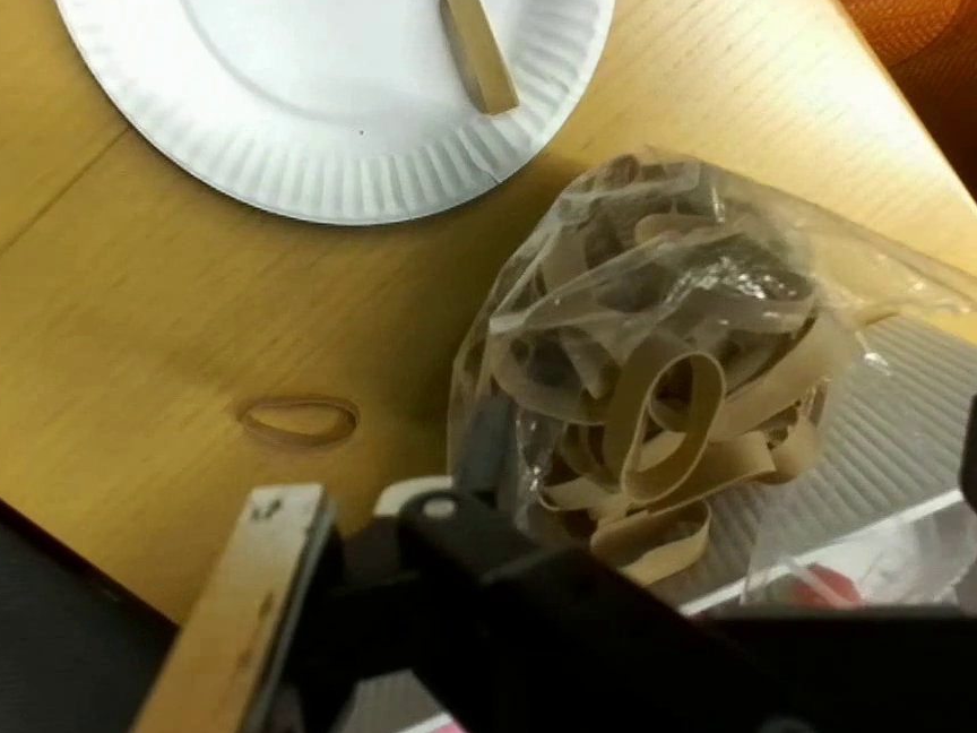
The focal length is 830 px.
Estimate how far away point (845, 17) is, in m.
0.382
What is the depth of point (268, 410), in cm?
40.3
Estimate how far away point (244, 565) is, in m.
0.103
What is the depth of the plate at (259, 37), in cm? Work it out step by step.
Real span ≈ 20.1 cm
Edge pixels: (96, 78), (590, 78)
Span in pixels = 590 − 96 = 494 px
Depth = focal length × real span / span in pixels = 830 × 20.1 / 494 = 33.8 cm
